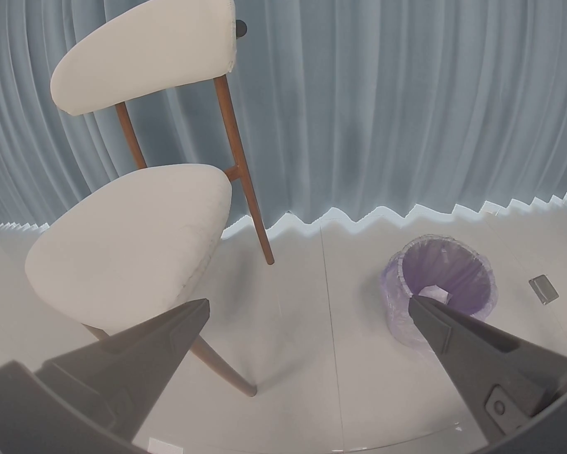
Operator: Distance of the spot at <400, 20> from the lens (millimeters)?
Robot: Roughly 398 millimeters.
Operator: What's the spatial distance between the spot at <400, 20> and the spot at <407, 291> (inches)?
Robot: roughly 29.4 inches
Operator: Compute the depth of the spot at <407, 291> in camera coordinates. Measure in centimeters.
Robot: Maybe 38.3 centimeters.
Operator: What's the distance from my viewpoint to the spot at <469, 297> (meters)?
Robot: I'd say 0.398 meters.
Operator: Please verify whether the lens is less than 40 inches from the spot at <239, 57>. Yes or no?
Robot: yes
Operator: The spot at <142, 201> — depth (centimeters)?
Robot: Looks like 35.1 centimeters.
